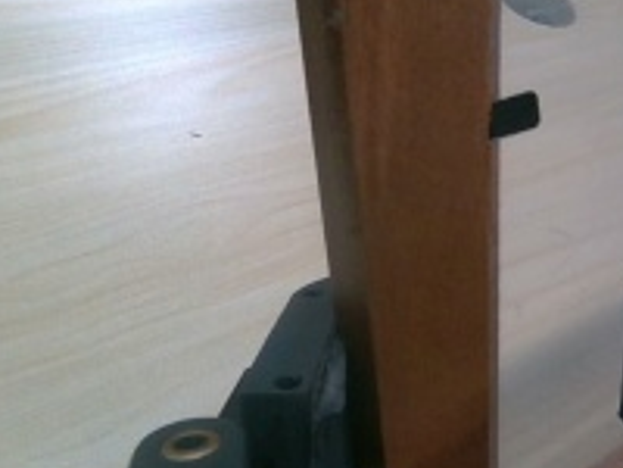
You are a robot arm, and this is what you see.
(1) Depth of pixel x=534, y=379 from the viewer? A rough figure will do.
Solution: approx. 9 centimeters
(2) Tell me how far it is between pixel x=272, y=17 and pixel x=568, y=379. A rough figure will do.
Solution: approx. 25 centimeters
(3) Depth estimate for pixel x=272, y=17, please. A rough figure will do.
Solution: approx. 32 centimeters
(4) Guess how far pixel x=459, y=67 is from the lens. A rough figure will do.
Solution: approx. 7 centimeters
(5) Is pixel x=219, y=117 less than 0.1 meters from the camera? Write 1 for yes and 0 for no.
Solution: 0
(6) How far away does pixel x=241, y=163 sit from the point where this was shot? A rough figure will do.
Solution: approx. 25 centimeters
